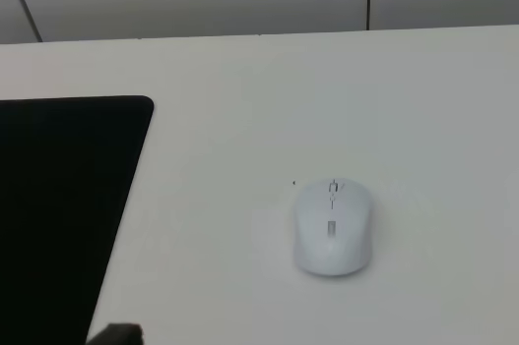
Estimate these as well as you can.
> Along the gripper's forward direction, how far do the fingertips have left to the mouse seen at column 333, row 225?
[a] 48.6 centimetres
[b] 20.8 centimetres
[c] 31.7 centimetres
[c] 31.7 centimetres
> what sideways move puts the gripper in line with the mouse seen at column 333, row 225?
Right by 1.9 centimetres
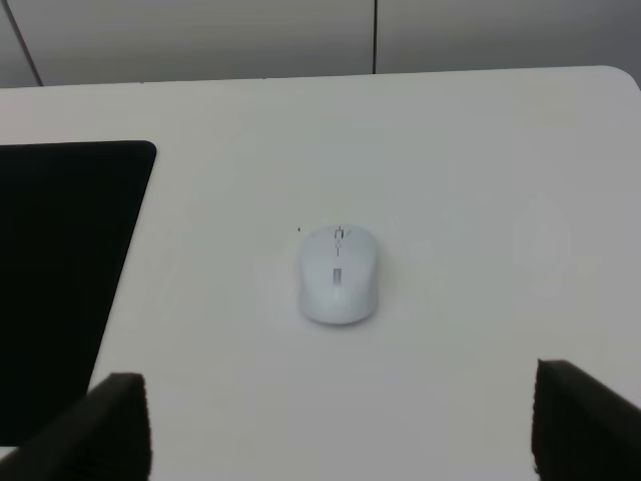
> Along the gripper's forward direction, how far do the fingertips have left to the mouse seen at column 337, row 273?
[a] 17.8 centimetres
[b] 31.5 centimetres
[b] 31.5 centimetres
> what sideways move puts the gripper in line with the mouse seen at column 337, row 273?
Right by 1.8 centimetres
